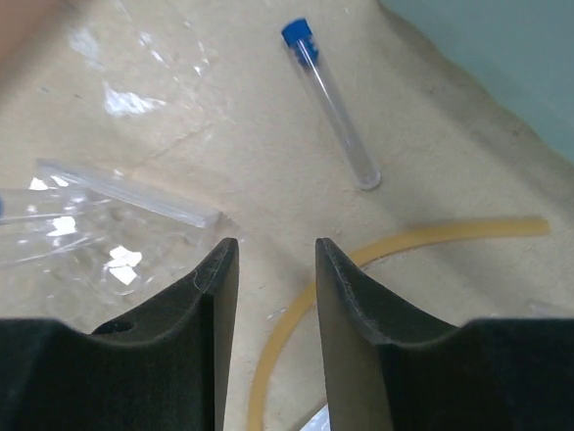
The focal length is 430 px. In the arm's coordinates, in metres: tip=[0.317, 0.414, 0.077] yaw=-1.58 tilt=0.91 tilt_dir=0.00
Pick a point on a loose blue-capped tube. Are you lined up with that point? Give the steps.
Loose blue-capped tube: pixel (329, 98)
Going straight down, the gripper lands at: (279, 235)
Error right in the image ≈ 0.024 m
Error up in the image ≈ 0.066 m
Image right, in the arm's axes = (cos(yaw), sin(yaw)) = (cos(-1.58), sin(-1.58)) = (-0.009, -1.000)
Image up, in the arm's axes = (-sin(yaw), cos(yaw)) = (1.000, -0.009)
Move = error right · image right + error up · image up = 0.024 · (-0.009, -1.000) + 0.066 · (1.000, -0.009) = (0.066, -0.025) m
New position = tip + move = (0.317, 0.414) + (0.066, -0.025) = (0.383, 0.389) m
Length of the move = √(0.066² + (-0.025)²) = 0.071 m
Lined up (within 0.02 m)? 0.071 ≥ 0.02, so no
